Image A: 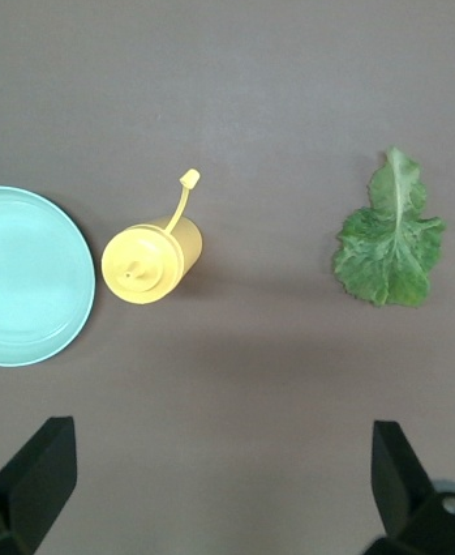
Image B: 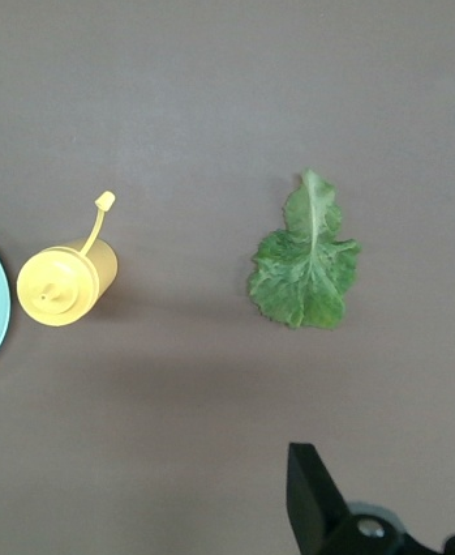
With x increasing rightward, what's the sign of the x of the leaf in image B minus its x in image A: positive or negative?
negative
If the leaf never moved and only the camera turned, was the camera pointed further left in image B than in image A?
no
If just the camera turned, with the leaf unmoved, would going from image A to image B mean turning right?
yes
